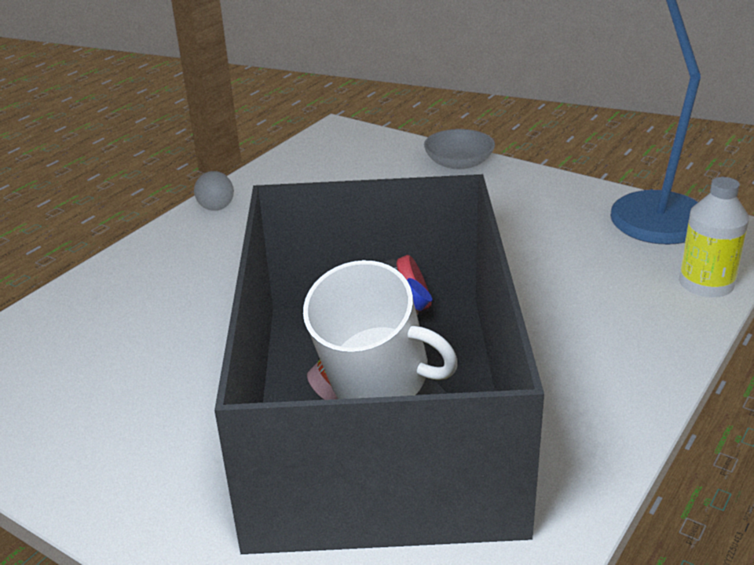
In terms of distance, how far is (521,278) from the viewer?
3.843 feet

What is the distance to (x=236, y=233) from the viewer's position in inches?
50.86

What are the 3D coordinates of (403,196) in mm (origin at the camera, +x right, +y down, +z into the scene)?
(30, -98, 1050)

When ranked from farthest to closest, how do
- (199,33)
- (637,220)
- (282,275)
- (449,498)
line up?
(199,33), (637,220), (282,275), (449,498)

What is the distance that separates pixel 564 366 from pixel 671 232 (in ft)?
1.004

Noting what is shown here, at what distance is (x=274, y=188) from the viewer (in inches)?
40.93

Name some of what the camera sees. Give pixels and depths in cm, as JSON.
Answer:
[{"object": "ball", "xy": [214, 191], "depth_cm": 131.1}, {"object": "bottle", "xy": [715, 241], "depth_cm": 107.9}]

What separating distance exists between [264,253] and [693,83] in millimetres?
544

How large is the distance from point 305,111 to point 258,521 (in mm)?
3358

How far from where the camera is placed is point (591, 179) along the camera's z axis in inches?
54.52

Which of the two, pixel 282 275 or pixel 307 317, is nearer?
pixel 307 317

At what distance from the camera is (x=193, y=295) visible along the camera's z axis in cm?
116.7

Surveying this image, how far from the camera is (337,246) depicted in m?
1.084

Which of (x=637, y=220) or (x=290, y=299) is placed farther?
(x=637, y=220)

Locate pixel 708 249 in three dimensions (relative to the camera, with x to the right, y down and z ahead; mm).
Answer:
(389, -39, 1088)

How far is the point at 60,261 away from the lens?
10.014ft

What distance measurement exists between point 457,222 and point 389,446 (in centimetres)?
38.6

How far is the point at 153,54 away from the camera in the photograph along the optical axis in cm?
468.2
